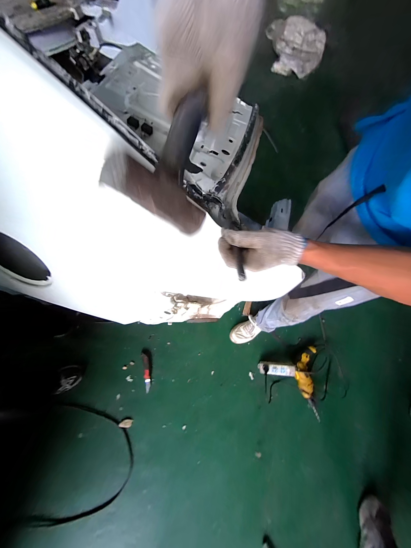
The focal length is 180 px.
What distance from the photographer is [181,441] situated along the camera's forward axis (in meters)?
0.84

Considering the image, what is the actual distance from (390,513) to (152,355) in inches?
53.08

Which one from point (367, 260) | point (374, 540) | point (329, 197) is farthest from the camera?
point (374, 540)

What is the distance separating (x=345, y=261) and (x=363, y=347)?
1.12 meters

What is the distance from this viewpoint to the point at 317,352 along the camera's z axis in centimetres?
101.8

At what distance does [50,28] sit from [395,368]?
3.15 metres

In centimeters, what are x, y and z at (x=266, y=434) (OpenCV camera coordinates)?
(32.2, 84.8, 93.9)

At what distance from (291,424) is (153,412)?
745 millimetres

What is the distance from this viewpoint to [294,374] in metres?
0.93

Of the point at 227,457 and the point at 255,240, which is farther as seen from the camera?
the point at 227,457

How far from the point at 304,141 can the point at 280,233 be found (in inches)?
71.42

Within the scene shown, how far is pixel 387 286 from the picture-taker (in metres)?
0.27

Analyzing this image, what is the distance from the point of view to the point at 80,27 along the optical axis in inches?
51.79

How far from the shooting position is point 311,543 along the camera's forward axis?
2.786ft

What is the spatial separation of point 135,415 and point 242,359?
609 millimetres

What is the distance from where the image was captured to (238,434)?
2.977ft

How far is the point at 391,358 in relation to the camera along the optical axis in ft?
3.27

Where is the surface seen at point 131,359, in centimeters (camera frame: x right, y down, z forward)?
(-40.3, 46.9, 97.2)

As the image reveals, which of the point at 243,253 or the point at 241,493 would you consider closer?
the point at 243,253

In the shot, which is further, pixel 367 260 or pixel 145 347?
pixel 145 347

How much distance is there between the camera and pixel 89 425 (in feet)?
3.09

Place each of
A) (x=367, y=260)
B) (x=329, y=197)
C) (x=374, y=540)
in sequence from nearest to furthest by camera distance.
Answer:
(x=367, y=260)
(x=329, y=197)
(x=374, y=540)

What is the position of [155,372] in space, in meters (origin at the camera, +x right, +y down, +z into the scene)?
(-0.267, 0.526, 0.949)
